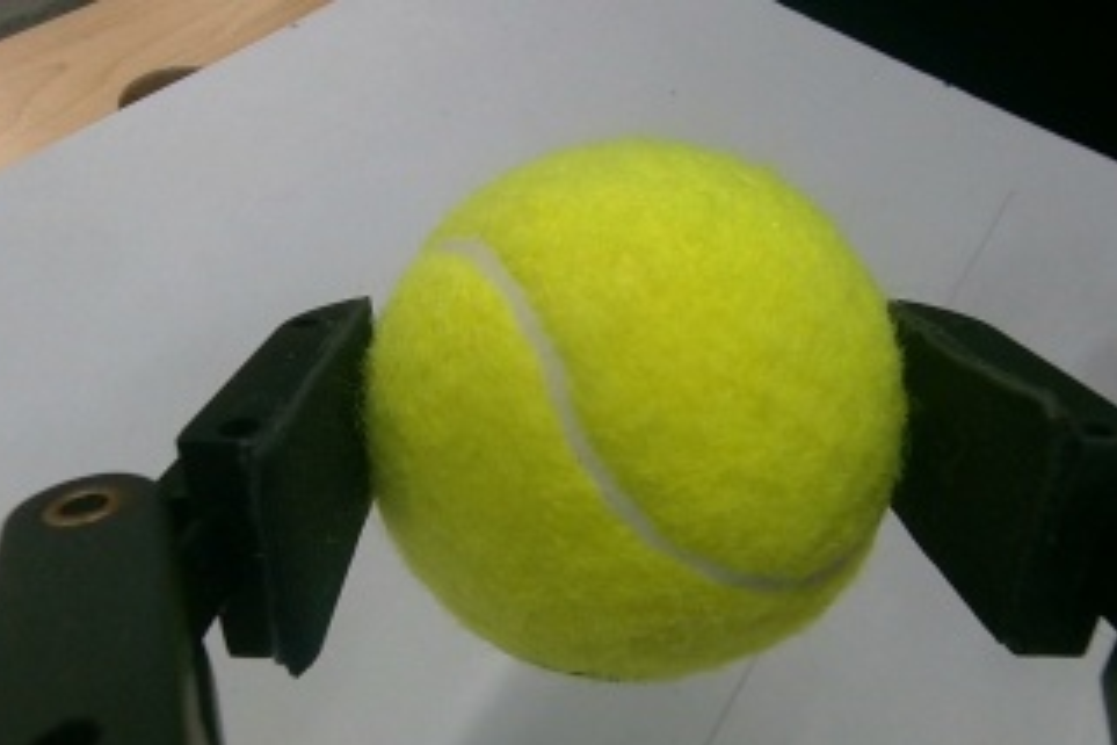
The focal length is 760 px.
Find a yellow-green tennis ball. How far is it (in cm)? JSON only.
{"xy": [635, 398], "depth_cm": 7.9}
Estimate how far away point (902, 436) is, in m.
0.096
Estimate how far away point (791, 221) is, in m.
0.089
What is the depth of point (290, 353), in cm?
9.3
